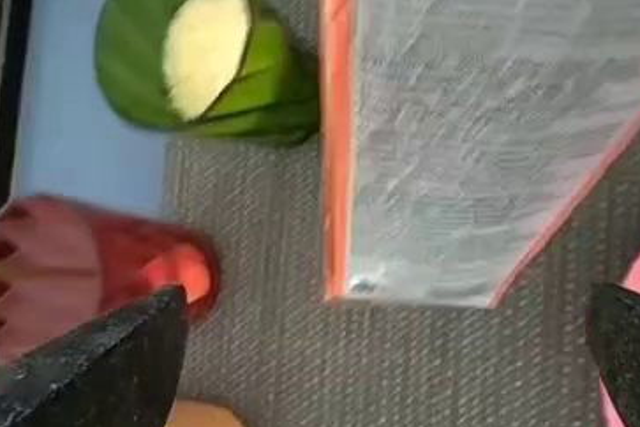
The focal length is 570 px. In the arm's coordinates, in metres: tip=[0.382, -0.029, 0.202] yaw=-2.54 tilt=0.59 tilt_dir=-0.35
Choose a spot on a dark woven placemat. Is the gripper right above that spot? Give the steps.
Dark woven placemat: pixel (418, 412)
Going straight down, the gripper lands at: (510, 288)
Error right in the picture ≈ -0.051 m
Error up in the picture ≈ -0.067 m
Picture right, in the arm's axes = (cos(yaw), sin(yaw)) = (cos(-2.54), sin(-2.54)) = (-0.824, -0.566)
Picture up, in the arm's axes = (-sin(yaw), cos(yaw)) = (0.566, -0.824)
Move = error right × picture right + error up × picture up = -0.051 × (-0.824, -0.566) + (-0.067) × (0.566, -0.824) = (0.004, 0.084) m
Goal = tip + move = (0.382, -0.029) + (0.004, 0.084) = (0.386, 0.055) m
Distance to move = √(0.004² + 0.084²) = 0.084 m
Lined up (within 0.02 m)? 0.084 ≥ 0.02, so no
